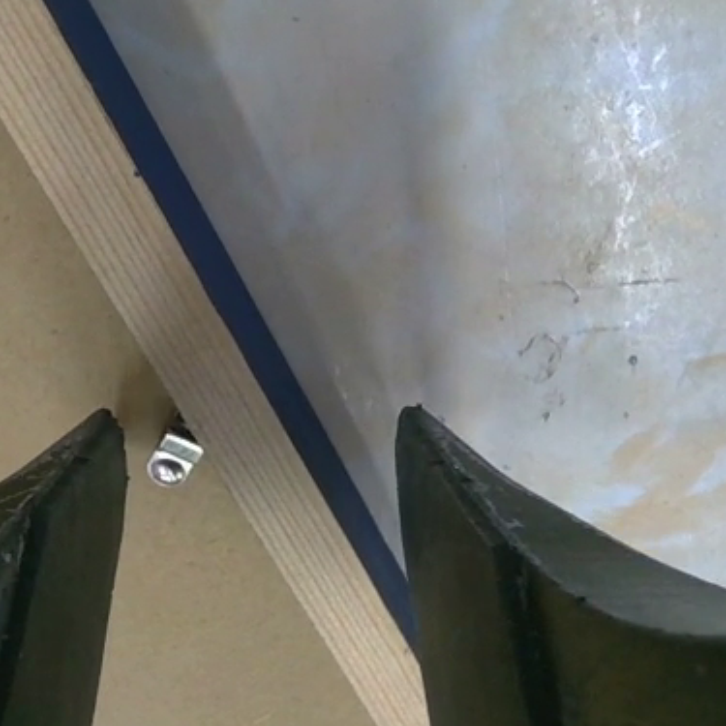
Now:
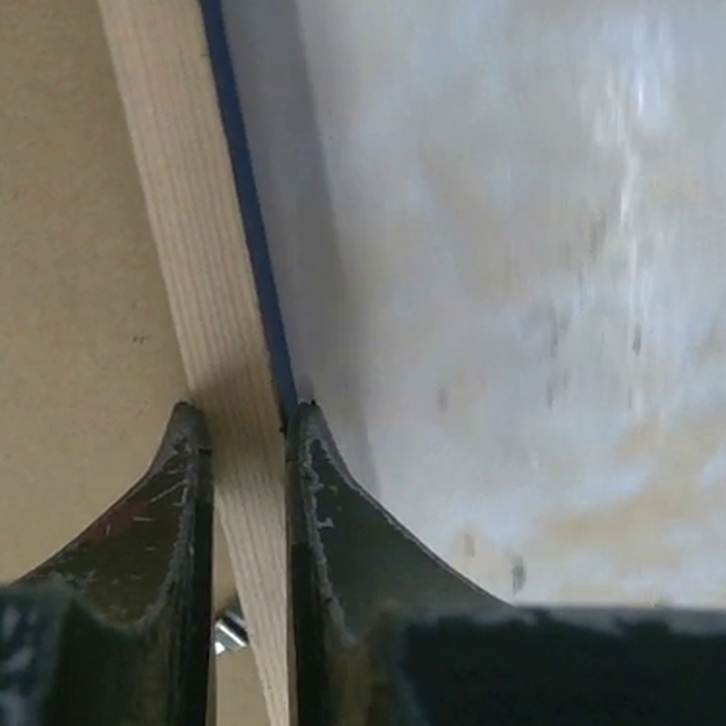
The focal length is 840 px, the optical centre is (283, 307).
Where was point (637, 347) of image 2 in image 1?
[633, 367]
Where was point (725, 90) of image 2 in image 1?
[722, 114]
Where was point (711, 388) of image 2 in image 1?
[706, 403]
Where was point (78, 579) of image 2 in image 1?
on the gripper
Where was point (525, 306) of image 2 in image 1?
[520, 332]
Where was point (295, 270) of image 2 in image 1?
[286, 303]
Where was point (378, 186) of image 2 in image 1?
[368, 219]
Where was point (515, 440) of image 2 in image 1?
[512, 458]
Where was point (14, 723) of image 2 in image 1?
on the gripper
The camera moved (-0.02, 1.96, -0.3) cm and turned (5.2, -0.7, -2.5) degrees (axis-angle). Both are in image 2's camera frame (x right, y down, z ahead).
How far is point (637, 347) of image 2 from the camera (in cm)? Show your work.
Match in image 1: (633, 367)
Lens distortion: small
With the camera's turn undone = (633, 367) rotated by (-5.2, 0.7, 2.5) degrees = (645, 461)
Disparity in y = 461 - 347 = 114 px
Pixels from centre = 461 - 307 = 154 px
Depth = (focal length * move down - pixels from centre * move ahead) / disparity = (840 * 1.96 - 154 * (-0.3)) / 114 = (1646.4 - (-46.2)) / 114 = 1692.6 / 114 = 14.8 cm
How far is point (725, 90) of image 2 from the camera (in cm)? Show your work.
Match in image 1: (722, 114)
Lens distortion: small
With the camera's turn undone = (722, 114) rotated by (-5.2, 0.7, 2.5) degrees = (735, 211)
Disparity in y = 211 - 90 = 121 px
Pixels from centre = 211 - 307 = -96 px
Depth = (focal length * move down - pixels from centre * move ahead) / disparity = (840 * 1.96 - (-96) * (-0.3)) / 121 = (1646.4 - 28.8) / 121 = 1617.6 / 121 = 13.4 cm
